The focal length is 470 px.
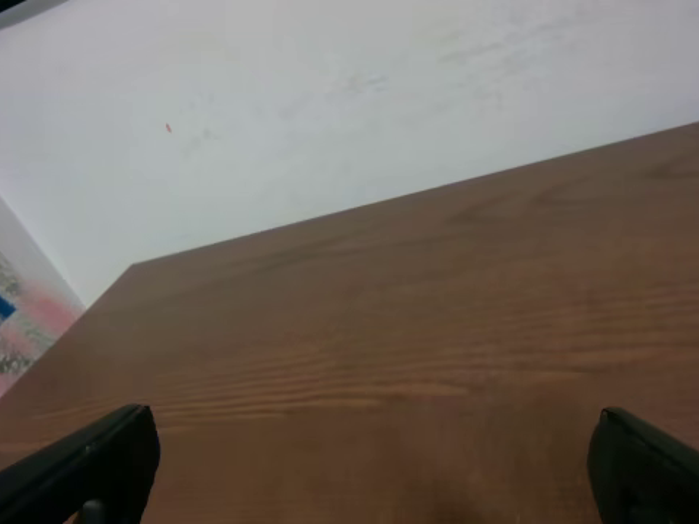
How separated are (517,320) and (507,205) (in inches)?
7.49

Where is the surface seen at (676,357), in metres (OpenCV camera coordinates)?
(0.196, 0.057, 0.274)

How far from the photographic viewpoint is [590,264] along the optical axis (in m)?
0.374

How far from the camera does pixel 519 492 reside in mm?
240

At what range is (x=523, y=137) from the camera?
56.6 cm

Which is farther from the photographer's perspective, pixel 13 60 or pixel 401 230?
pixel 13 60

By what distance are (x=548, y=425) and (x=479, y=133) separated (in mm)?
398

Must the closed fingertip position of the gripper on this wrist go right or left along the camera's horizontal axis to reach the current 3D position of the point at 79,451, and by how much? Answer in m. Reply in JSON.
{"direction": "left", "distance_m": 0.044}

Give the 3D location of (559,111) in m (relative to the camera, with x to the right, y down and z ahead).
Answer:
(0.247, -0.177, 0.544)

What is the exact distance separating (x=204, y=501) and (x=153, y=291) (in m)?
0.375

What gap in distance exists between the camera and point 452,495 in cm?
25.2

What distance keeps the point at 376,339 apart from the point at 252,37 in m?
0.396

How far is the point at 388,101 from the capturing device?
22.49 inches

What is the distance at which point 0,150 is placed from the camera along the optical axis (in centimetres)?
69.8

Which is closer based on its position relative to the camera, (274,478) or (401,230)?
(274,478)

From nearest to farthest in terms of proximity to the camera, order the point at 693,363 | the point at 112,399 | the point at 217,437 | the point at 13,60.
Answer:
the point at 693,363
the point at 217,437
the point at 112,399
the point at 13,60

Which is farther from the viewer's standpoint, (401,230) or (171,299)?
(171,299)

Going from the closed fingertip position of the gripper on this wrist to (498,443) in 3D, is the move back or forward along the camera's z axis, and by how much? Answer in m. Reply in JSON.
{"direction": "forward", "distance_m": 0.173}

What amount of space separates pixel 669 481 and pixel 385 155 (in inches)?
22.24

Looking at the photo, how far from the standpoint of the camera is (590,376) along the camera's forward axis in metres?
0.284

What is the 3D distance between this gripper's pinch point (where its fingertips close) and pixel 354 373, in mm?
271

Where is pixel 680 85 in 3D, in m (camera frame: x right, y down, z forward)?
(0.370, -0.198, 0.508)

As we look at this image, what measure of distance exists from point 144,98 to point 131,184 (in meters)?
0.131

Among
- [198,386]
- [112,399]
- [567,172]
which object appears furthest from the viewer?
[567,172]

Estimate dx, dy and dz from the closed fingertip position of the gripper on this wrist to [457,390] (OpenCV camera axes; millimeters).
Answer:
(70, 52, 217)

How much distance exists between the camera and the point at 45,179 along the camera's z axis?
0.711 meters

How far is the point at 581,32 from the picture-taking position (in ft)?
1.642
